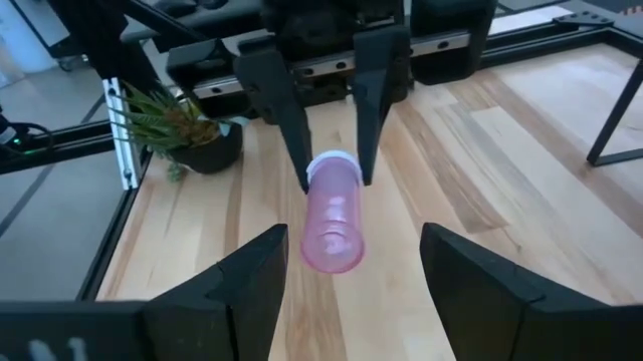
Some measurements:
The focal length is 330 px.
Input: Estimate the gripper-frame move that brings the fingertips to the pink bottle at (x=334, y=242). Answer in a sentence.
Output: It needs 0.3 in to the left, 0.0 in down and 0.0 in back.
